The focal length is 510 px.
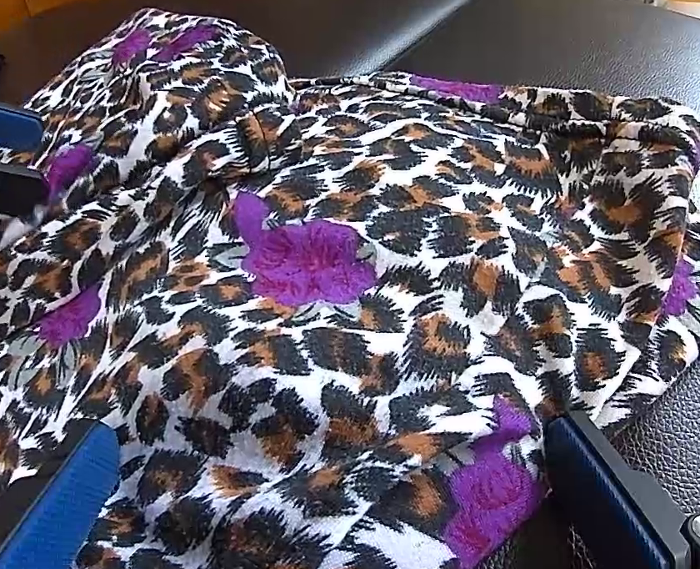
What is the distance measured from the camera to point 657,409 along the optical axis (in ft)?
0.413

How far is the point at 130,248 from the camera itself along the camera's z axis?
0.557ft

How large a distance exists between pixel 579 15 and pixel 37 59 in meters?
0.554

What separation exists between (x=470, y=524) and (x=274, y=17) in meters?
0.411

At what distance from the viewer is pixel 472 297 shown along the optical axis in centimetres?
14.4

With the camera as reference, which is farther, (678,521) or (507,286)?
(507,286)

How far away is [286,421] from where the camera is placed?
12.0 centimetres

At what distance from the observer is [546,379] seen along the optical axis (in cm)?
13.2

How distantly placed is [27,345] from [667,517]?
19.3 cm

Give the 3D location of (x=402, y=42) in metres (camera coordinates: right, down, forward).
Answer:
(0.036, -0.159, 0.314)

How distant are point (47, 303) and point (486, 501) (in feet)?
0.519

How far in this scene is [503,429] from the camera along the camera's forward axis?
12.0cm

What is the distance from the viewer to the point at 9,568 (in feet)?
0.202

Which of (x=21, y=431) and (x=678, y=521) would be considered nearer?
(x=678, y=521)

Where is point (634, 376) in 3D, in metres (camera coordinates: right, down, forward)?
(0.083, 0.027, 0.133)

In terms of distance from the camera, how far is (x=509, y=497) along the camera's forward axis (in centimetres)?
11.3

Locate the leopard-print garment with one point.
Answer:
[330, 302]
